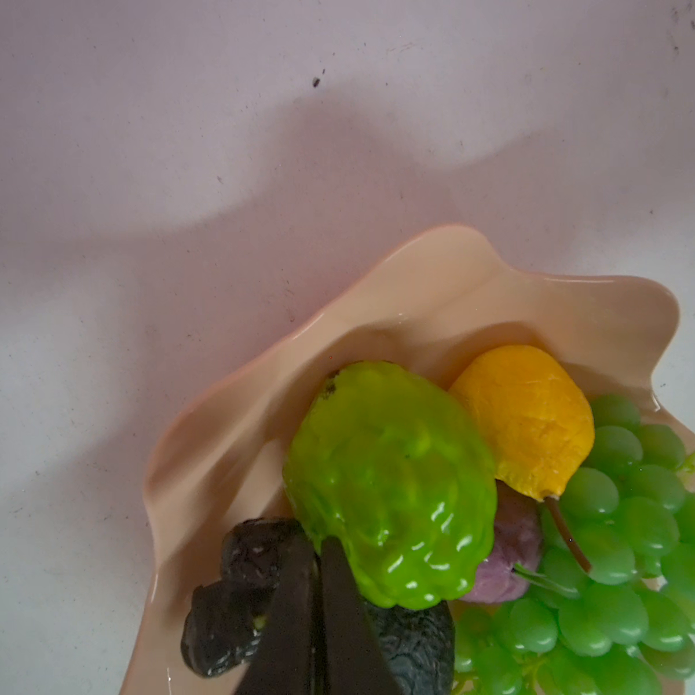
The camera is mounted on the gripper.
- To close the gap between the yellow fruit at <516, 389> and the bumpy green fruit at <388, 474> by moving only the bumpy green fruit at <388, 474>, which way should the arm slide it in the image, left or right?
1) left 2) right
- 2) right
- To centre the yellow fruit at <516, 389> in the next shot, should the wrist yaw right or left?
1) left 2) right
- 2) right
